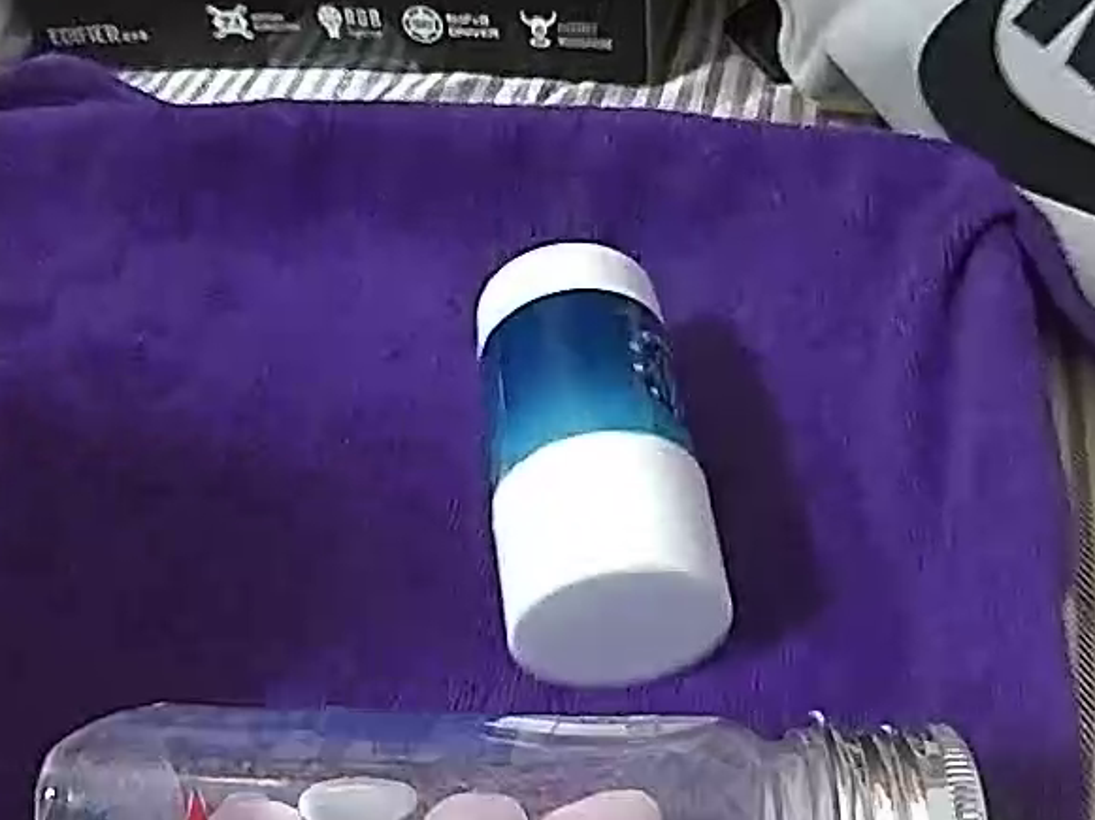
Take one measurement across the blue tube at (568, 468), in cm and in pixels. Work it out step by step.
Actual size ≈ 3.3 cm
Opposite edges: (486, 485), (690, 445)
Apparent size = √((690 − 486)² + (485 − 445)²) = 208 px
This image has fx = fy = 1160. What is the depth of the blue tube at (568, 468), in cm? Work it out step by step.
Distance = focal length × actual size / apparent size = 1160 × 3.3 / 208 = 18.4 cm
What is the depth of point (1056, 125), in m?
0.199
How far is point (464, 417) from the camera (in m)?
0.230
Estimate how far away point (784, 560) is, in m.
0.203
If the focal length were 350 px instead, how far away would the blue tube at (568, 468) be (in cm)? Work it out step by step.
Distance = focal length × actual size / apparent size = 350 × 3.3 / 208 = 5.6 cm
